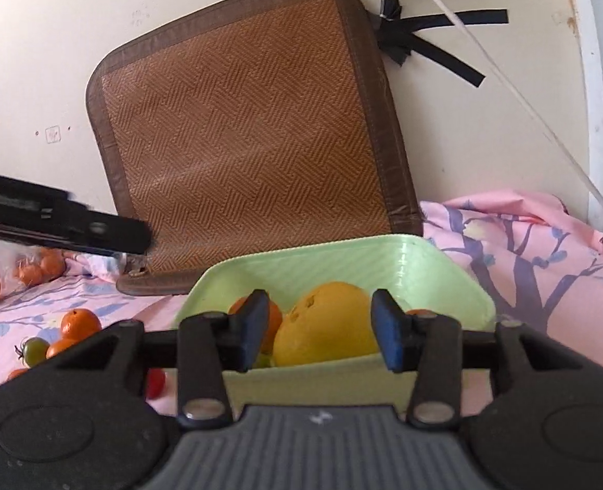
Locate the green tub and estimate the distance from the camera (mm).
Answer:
(431, 273), 267 mm

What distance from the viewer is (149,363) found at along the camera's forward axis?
3.51 inches

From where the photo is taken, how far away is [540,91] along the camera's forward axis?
1.265 feet

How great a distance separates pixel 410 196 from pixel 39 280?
0.55 metres

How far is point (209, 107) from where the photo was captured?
0.44 meters

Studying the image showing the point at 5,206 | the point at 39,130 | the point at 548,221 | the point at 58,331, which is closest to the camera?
the point at 5,206

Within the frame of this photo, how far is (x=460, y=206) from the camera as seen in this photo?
1.404 feet

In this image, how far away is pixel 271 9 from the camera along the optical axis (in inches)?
15.17

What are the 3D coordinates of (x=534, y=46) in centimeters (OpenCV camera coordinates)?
(28.6, -23.7, 36.8)

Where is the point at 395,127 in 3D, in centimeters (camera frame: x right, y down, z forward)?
(10.3, -12.9, 40.7)

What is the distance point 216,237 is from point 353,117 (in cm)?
22.4

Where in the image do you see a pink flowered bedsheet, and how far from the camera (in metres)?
(560,288), 0.252 metres

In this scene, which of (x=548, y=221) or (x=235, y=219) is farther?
(x=235, y=219)

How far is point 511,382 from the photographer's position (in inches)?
2.48

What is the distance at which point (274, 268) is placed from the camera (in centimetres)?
32.4

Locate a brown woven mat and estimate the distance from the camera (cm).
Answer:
(249, 122), 43.4 cm

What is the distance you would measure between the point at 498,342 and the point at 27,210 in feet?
0.54

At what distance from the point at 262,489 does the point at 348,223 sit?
41.5cm

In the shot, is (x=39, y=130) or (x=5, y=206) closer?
(x=5, y=206)

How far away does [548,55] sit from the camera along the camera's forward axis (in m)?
0.37
